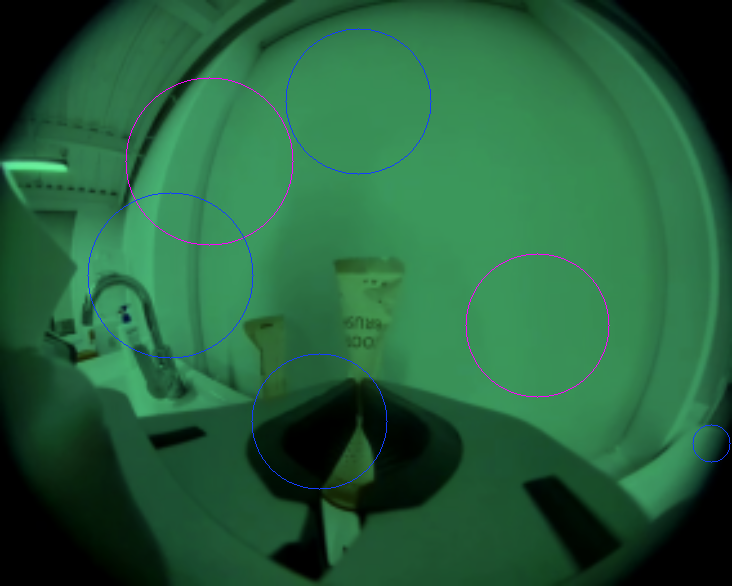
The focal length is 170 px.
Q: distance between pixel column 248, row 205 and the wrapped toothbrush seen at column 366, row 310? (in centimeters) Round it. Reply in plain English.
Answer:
46cm or so.
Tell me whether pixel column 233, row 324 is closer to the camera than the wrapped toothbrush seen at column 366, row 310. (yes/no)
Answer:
no
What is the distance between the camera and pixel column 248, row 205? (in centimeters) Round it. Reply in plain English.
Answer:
That's 37cm.
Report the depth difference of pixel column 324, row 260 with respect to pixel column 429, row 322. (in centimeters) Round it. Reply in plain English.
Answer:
The gap is 4cm.
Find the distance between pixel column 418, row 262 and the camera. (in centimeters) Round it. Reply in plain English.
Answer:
That's 28cm.
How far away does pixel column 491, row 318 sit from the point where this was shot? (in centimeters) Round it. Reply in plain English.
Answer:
Estimated at 25cm.
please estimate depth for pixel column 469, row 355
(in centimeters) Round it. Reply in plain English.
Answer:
I'd say 26cm.
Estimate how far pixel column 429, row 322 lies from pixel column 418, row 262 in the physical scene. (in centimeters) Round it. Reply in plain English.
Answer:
Approximately 10cm.
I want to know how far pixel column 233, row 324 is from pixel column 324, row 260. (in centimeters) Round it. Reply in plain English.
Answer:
I get 33cm.
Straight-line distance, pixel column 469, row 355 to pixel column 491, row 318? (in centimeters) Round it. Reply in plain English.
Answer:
The distance is about 7cm.
